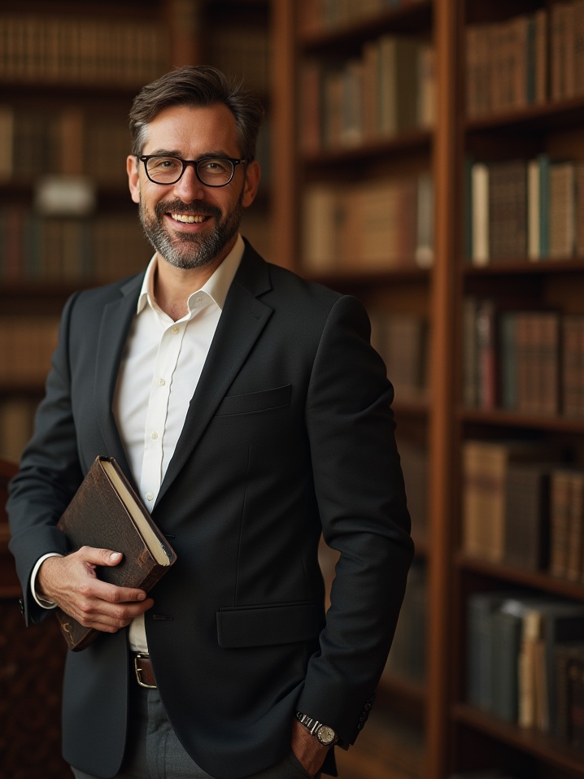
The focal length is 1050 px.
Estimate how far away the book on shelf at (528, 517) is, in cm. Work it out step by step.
Edges: (529, 463), (526, 569)
True size ≈ 31.6 cm
Size in the image = √((529 - 526)² + (569 - 463)²) = 106 px
Distance from the camera = focal length × true size / size in the image = 1050 × 31.6 / 106 = 313.0 cm
